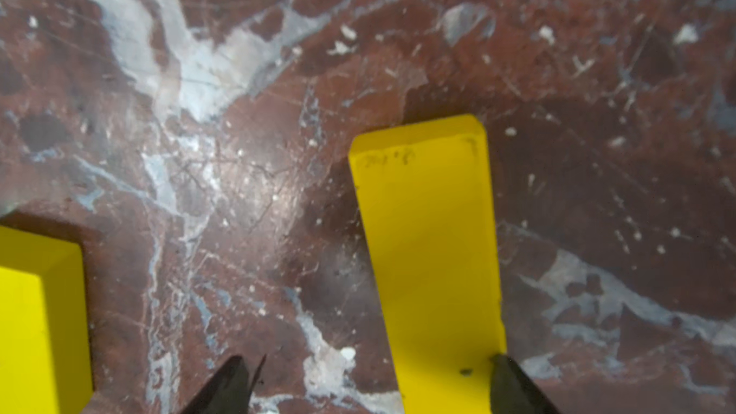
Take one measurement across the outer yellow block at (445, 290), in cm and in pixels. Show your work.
Real span ≈ 3.0 cm
Edges: (381, 303), (500, 279)
Span in pixels = sqrt((500 - 381)^2 + (303 - 279)^2) = 121 px
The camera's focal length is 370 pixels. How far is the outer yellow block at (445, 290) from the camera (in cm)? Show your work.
Distance from the camera = focal length * real span / span in pixels = 370 * 3.0 / 121 = 9.2 cm
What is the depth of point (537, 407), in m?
0.075
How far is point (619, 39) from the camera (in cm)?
8.3
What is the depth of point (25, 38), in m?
0.092
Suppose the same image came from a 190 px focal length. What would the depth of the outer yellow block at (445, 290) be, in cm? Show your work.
Distance from the camera = focal length * real span / span in pixels = 190 * 3.0 / 121 = 4.7 cm
